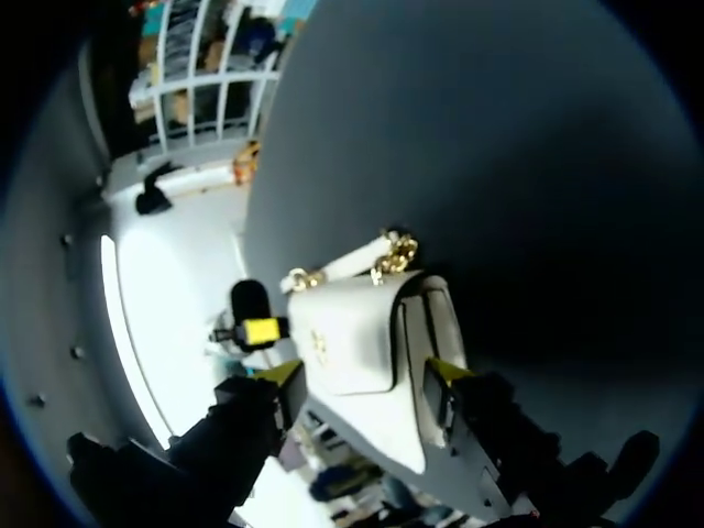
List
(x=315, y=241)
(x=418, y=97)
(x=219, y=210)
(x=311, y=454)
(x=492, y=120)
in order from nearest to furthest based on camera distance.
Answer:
(x=492, y=120), (x=418, y=97), (x=315, y=241), (x=311, y=454), (x=219, y=210)

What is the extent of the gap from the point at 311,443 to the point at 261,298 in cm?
266.3

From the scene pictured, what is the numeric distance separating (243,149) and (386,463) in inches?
149.06

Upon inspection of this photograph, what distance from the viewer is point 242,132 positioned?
2.800 m

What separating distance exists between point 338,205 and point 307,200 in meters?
0.071

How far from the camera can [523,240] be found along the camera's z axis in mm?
92

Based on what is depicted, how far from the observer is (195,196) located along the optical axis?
2333 millimetres

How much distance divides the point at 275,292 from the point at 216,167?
3.021 metres

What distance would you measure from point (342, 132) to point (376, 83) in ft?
0.187

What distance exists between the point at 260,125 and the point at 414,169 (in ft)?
11.436

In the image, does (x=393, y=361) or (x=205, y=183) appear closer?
(x=393, y=361)

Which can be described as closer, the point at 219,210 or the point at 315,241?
the point at 315,241

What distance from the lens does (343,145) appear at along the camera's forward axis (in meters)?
0.179

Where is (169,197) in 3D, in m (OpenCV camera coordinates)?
(-2.503, -0.985, 2.138)

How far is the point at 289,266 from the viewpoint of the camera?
1.272 feet

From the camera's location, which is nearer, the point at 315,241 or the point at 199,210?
the point at 315,241

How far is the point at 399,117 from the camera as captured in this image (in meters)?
0.125

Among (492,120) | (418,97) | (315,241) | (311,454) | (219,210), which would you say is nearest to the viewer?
(492,120)

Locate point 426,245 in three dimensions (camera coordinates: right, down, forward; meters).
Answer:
(0.040, -0.017, 0.143)

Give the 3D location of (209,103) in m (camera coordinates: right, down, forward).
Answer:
(-2.323, -2.565, 2.245)

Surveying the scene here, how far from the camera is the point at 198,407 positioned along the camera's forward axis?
6.162 ft

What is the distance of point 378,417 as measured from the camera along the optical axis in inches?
5.46

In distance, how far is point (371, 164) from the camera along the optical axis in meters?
0.161
